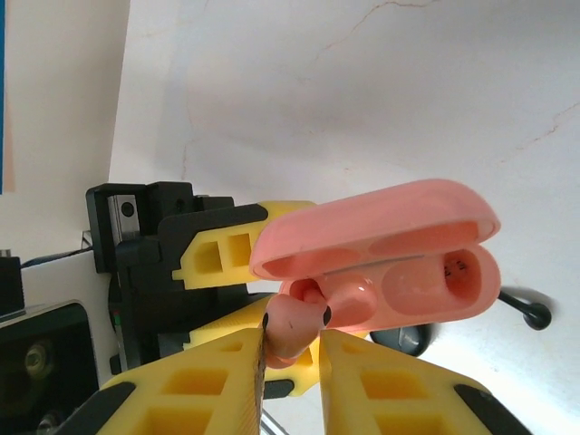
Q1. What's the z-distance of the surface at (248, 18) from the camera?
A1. 36.4cm

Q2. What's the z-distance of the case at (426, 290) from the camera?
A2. 9.0cm

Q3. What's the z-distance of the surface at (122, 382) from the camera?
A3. 6.3cm

